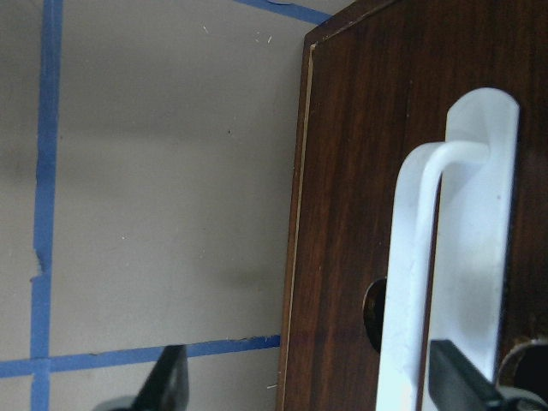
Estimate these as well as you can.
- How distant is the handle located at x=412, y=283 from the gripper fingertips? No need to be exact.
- 0.05 metres.
